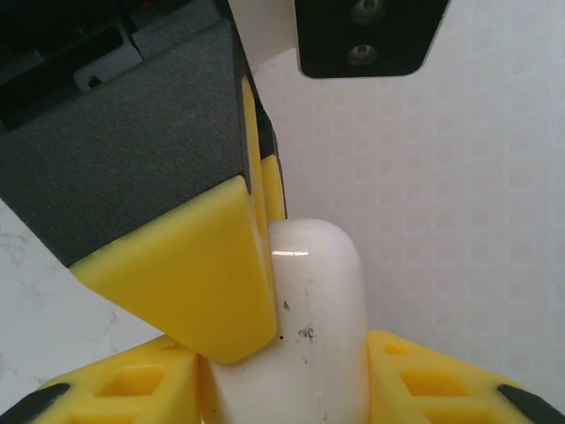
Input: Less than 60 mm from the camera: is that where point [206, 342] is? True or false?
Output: false
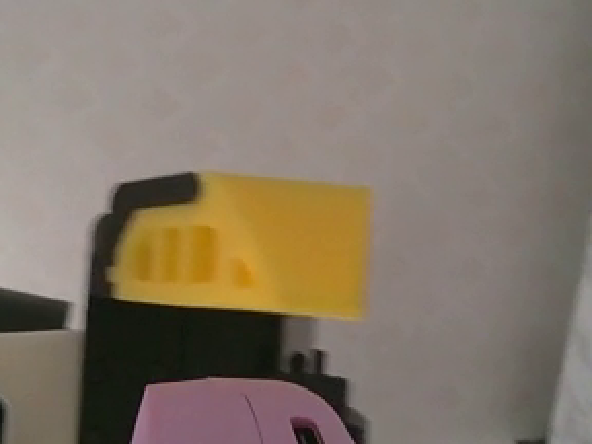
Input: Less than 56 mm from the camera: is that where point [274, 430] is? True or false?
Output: false
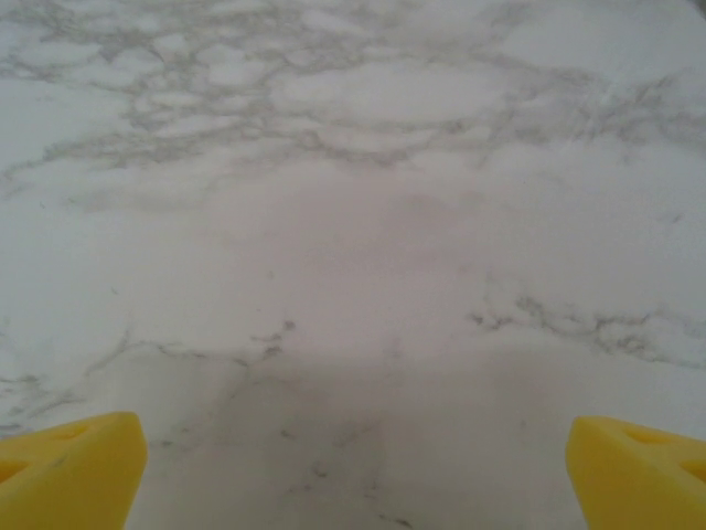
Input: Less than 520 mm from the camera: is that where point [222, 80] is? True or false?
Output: true
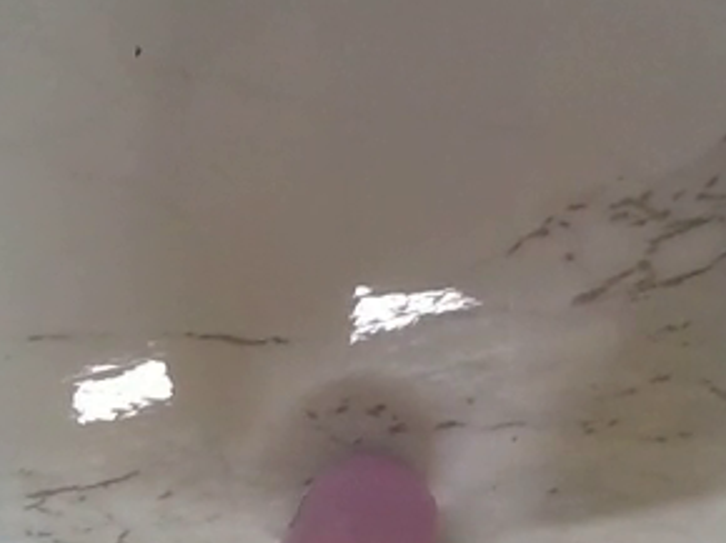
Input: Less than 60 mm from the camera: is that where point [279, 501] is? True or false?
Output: false
